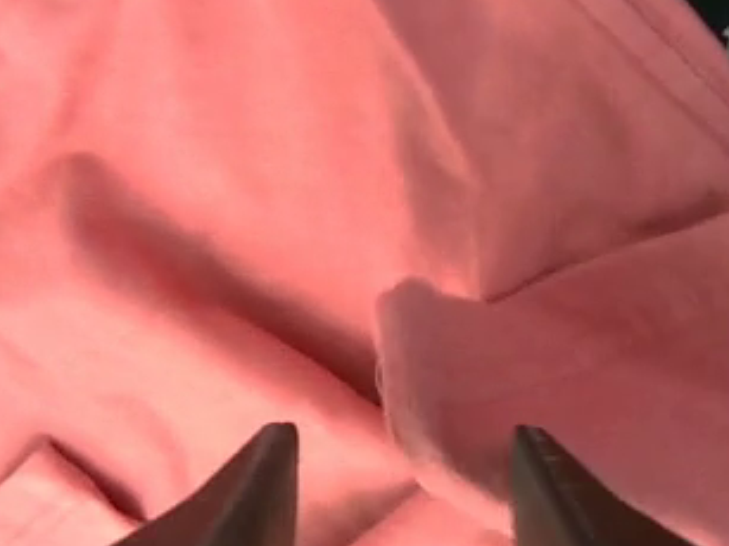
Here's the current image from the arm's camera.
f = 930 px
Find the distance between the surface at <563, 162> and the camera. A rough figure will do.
17 cm
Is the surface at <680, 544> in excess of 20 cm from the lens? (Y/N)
N
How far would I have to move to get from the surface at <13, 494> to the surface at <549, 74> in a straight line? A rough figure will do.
20 cm
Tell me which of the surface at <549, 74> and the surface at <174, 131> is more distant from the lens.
the surface at <174, 131>
